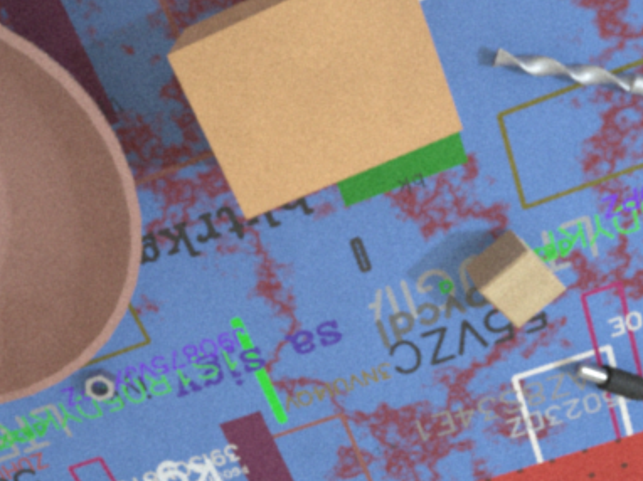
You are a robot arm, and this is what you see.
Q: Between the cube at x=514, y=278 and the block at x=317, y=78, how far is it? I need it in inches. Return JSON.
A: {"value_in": 3.9}
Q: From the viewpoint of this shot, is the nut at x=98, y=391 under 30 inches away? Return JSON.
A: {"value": true}
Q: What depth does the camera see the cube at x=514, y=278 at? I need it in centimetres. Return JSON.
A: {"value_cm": 24.5}
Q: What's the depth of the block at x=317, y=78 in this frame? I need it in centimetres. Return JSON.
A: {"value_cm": 18.7}
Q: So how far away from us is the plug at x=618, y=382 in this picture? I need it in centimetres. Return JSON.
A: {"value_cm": 27.6}
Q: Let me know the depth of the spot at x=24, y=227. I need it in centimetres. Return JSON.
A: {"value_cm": 24.4}
